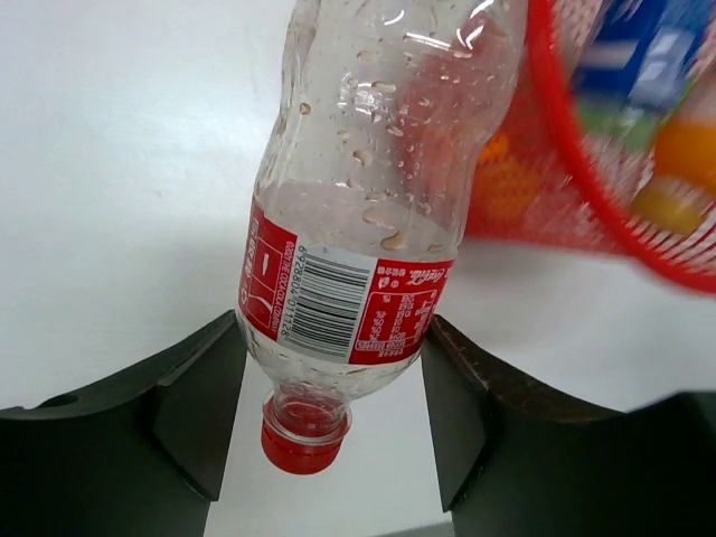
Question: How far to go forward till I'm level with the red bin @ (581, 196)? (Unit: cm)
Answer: It's 6.7 centimetres.

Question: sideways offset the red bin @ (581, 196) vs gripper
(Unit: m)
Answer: It comes to 0.107 metres right.

